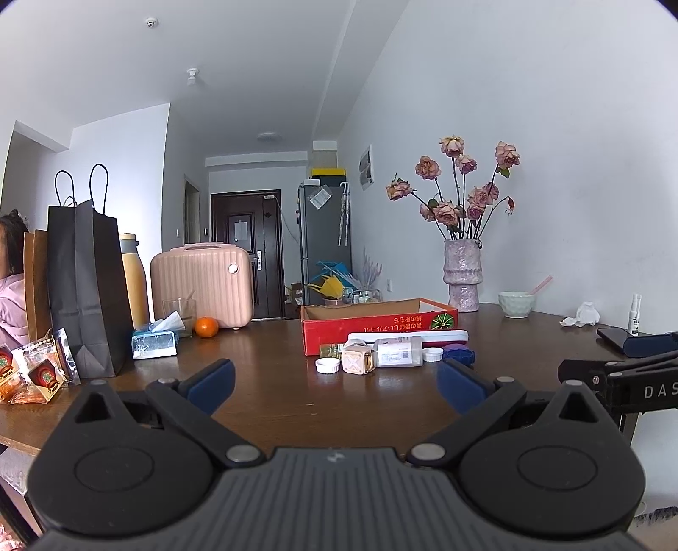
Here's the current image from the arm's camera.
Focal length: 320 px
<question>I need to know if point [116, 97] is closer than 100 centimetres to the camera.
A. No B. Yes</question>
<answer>A</answer>
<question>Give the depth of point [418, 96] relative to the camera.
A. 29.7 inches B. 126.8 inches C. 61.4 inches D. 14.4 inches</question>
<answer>C</answer>
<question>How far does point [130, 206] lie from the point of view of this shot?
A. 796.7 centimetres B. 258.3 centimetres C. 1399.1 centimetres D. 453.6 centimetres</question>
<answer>B</answer>
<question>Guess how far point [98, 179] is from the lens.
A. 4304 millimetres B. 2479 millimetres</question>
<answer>B</answer>
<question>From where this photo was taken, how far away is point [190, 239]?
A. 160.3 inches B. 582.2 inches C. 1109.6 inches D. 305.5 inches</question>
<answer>A</answer>
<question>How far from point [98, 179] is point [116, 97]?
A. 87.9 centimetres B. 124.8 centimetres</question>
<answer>A</answer>
